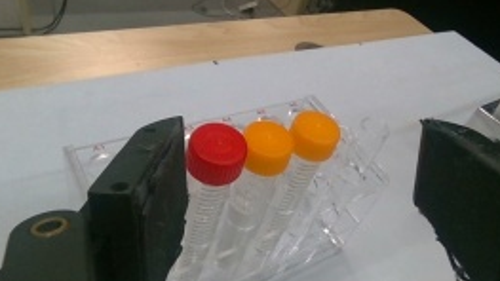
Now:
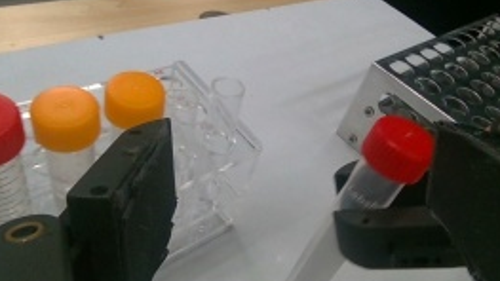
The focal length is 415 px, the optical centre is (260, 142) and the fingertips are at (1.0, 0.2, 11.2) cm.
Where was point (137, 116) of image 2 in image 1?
[319, 150]
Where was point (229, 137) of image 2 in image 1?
[361, 171]
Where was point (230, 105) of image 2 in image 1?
[369, 142]
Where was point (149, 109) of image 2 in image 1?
[328, 145]
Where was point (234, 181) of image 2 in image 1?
[357, 209]
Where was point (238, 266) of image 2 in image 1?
out of view
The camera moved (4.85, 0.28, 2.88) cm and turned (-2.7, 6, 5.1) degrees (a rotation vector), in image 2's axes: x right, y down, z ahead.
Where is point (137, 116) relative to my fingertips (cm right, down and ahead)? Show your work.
Match in image 1: (319, 150)
Lens distortion: small
Without the rotation = (319, 150) rotated by (2.7, -6, -5.1) degrees = (275, 127)
Parallax in x = 275 - 137 = 138 px
Pixels from centre = 275 - 260 = 15 px
Depth = (focal length * move right - pixels from centre * move ahead) / parallax = (415 * 4.85 - 15 * 2.88) / 138 = (2012.75 - 43.2) / 138 = 1969.55 / 138 = 14.3 cm
Right of the camera = (x - centre x) * depth / focal length = (137 - 260) * 14.3 / 415 = -4.2 cm
Down from the camera = (y - centre y) * depth / focal length = (116 - 142) * 14.3 / 415 = -0.9 cm
Offset = (right, down, depth) - fingertips = (-4.2, -0.9, 14.3) - (1.0, 0.2, 11.2) = (-5.2, -1.1, 3.1) cm
Between the fingers? no
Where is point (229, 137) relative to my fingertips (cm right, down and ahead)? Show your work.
Match in image 1: (361, 171)
Lens distortion: small
Without the rotation = (361, 171) rotated by (2.7, -6, -5.1) degrees = (317, 144)
Parallax in x = 317 - 229 = 88 px
Pixels from centre = 317 - 260 = 57 px
Depth = (focal length * move right - pixels from centre * move ahead) / parallax = (415 * 4.85 - 57 * 2.88) / 88 = (2012.75 - 164.16) / 88 = 1848.59 / 88 = 21.0 cm
Right of the camera = (x - centre x) * depth / focal length = (229 - 260) * 21.0 / 415 = -1.6 cm
Down from the camera = (y - centre y) * depth / focal length = (137 - 142) * 21.0 / 415 = -0.3 cm
Offset = (right, down, depth) - fingertips = (-1.6, -0.3, 21.0) - (1.0, 0.2, 11.2) = (-2.6, -0.5, 9.8) cm
Between the fingers? no
